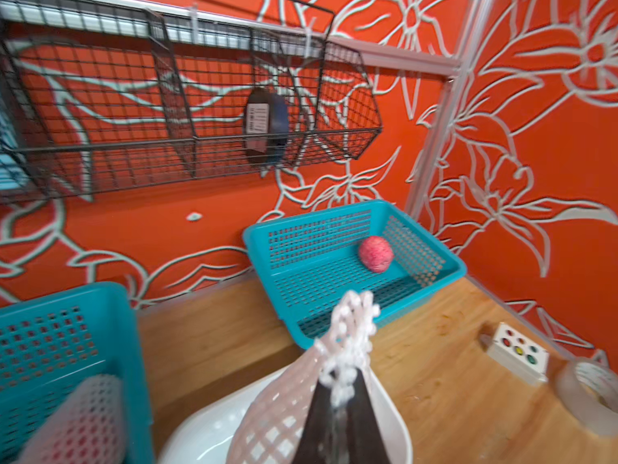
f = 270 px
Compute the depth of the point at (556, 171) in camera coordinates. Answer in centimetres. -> 48.1 cm
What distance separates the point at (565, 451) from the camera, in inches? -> 13.6 in
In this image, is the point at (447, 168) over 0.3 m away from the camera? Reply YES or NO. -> YES
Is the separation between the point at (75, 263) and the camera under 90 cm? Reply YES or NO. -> YES
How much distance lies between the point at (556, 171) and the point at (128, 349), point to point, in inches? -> 29.1 in
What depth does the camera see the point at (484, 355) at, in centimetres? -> 45.5 cm
